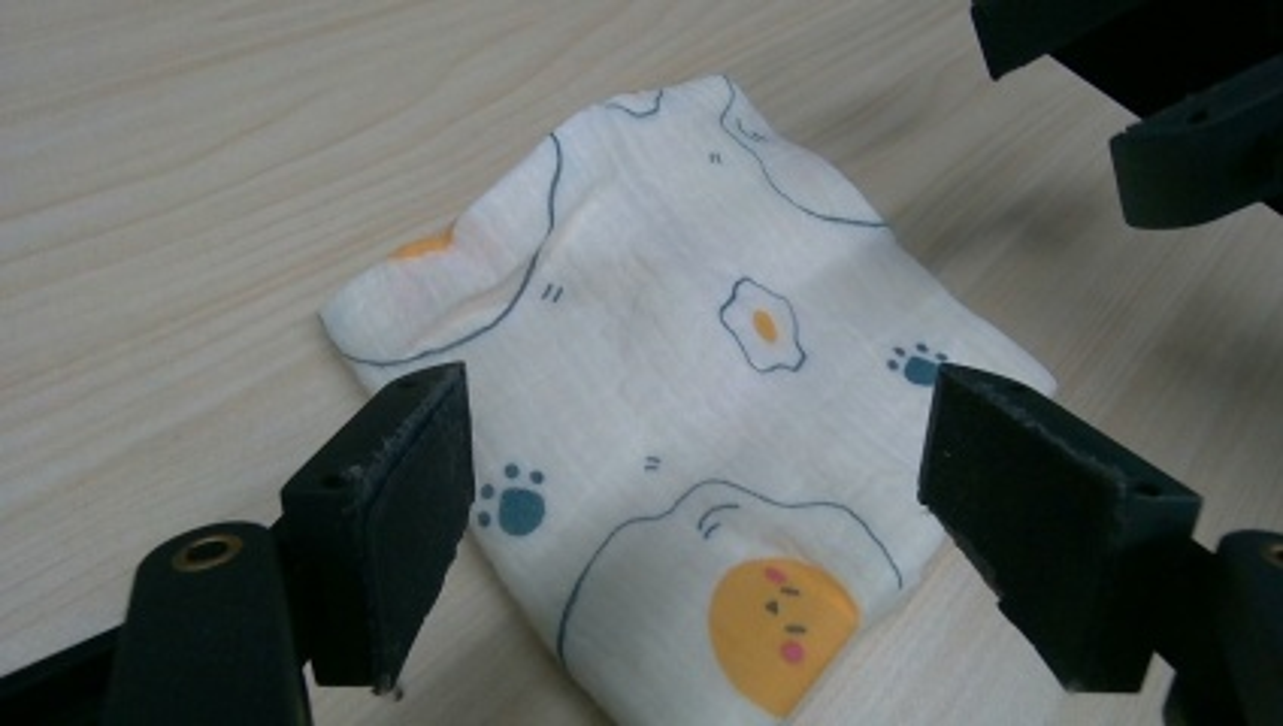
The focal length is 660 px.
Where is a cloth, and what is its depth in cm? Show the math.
Pixel: (697, 325)
Endpoints: (481, 197), (890, 606)
Span in the image = √((890 − 481)² + (606 − 197)²) = 578 px
Actual span ≈ 13.9 cm
Depth = focal length × actual span / span in the image = 660 × 13.9 / 578 = 15.9 cm
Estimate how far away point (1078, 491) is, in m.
0.072
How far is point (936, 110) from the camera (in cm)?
27.7
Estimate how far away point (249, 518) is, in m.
0.142
